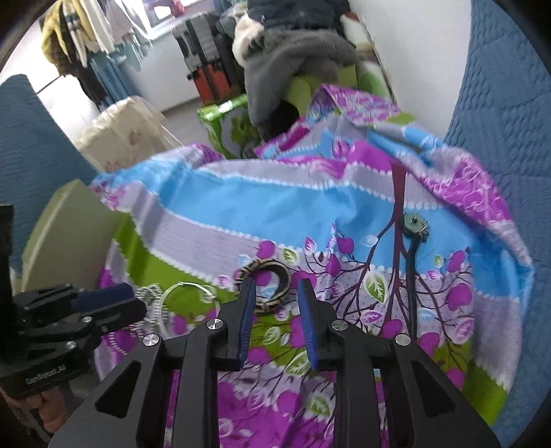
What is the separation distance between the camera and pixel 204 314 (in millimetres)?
172

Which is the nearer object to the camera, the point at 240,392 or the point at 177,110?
the point at 240,392

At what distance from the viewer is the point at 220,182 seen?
26.2 centimetres

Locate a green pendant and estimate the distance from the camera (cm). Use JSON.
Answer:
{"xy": [415, 224], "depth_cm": 16.9}

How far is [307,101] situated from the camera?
1.429 feet

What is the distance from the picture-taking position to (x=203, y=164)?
0.300 metres

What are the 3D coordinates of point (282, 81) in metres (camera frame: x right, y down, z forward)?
(0.020, -0.336, 0.395)

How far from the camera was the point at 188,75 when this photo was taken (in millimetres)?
1111

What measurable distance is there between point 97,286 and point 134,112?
0.653m

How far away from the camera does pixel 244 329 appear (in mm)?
78

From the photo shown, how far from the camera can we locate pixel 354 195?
19.0 centimetres

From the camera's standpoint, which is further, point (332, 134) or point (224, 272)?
point (332, 134)

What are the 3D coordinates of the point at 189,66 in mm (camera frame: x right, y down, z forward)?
(-576, -1123, 1044)

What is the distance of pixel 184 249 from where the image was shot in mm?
215

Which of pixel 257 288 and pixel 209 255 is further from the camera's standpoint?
pixel 209 255

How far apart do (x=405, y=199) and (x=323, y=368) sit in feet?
0.638

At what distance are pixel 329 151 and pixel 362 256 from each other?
23.4 cm

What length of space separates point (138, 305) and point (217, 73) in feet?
4.989

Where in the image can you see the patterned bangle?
(272,268)
